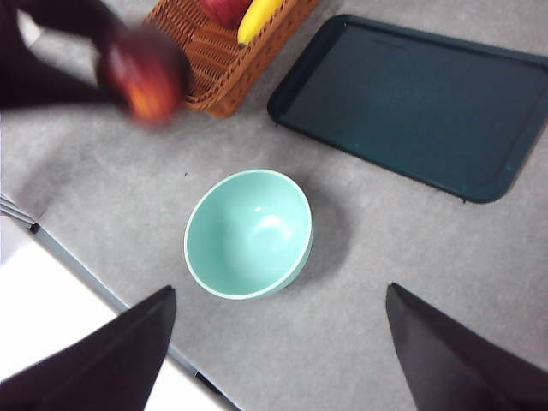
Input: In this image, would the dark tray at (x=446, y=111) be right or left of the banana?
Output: Right.
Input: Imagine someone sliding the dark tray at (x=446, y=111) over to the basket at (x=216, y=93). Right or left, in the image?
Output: Left.
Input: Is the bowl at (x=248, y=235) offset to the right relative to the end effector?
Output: Nope.
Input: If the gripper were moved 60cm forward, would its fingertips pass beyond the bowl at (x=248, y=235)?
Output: Yep.
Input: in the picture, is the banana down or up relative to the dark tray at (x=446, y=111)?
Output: Up.
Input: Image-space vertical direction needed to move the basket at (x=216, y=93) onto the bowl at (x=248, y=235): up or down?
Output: Down.
